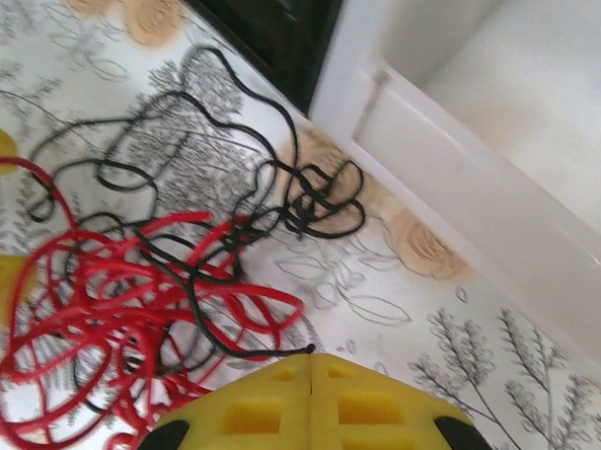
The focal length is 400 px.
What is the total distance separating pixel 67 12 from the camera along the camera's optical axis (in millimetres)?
181

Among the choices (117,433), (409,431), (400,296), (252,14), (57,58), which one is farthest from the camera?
(57,58)

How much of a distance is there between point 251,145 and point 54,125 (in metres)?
0.098

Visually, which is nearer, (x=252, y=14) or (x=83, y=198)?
(x=252, y=14)

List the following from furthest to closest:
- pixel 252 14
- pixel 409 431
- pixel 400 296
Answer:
pixel 400 296 > pixel 252 14 > pixel 409 431

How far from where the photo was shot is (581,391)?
0.115 meters

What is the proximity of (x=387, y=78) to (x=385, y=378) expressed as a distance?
6.5 centimetres

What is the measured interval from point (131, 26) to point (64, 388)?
15.7 centimetres

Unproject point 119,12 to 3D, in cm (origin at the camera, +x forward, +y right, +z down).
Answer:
(17.3, -8.0, -9.3)

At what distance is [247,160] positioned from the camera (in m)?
0.151

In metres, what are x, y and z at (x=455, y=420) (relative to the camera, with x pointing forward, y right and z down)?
(0.062, 0.025, 0.031)

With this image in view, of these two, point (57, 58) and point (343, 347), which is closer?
point (343, 347)

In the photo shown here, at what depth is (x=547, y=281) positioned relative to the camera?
86 millimetres

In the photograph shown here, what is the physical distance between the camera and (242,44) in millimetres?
119

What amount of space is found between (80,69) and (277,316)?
14.1cm

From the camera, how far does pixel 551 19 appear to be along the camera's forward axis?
0.121m

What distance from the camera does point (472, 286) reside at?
0.126 metres

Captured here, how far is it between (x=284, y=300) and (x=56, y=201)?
116 millimetres

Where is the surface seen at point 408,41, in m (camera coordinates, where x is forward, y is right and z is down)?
(0.095, 0.026, -0.045)

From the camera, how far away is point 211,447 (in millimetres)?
59

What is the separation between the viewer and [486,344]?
0.123 meters

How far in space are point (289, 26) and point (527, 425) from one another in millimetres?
134

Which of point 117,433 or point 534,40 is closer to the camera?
point 534,40
